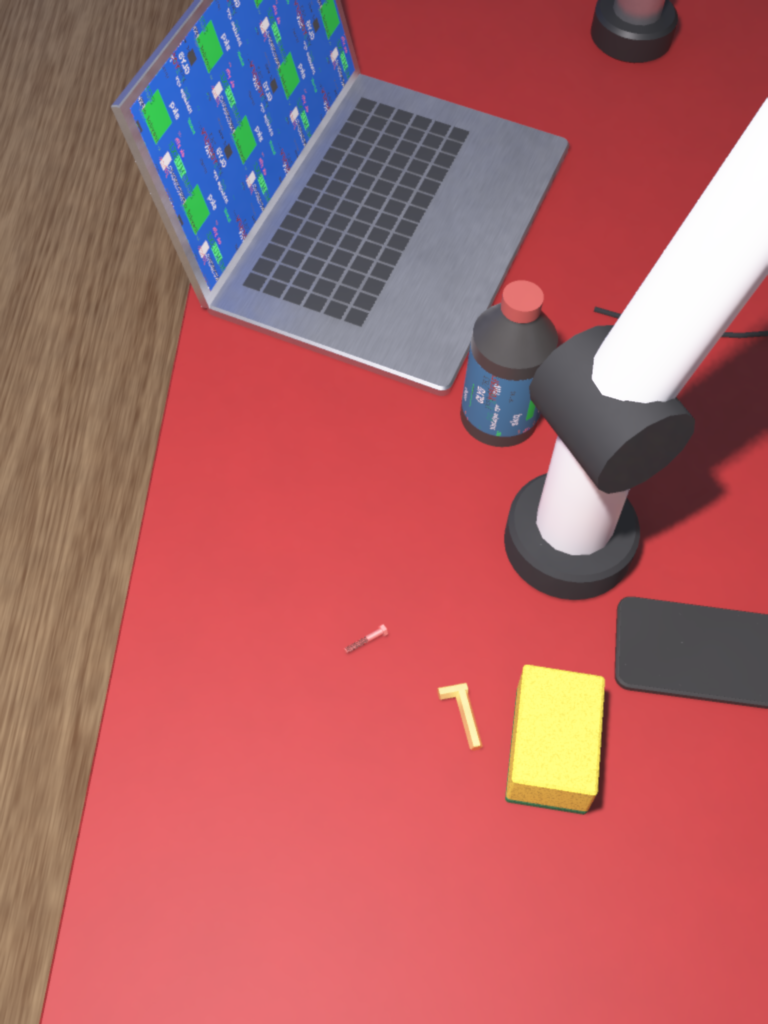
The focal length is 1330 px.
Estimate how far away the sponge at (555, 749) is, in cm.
89.6
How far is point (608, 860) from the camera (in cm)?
90.0
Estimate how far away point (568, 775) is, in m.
0.887
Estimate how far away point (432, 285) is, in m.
1.153
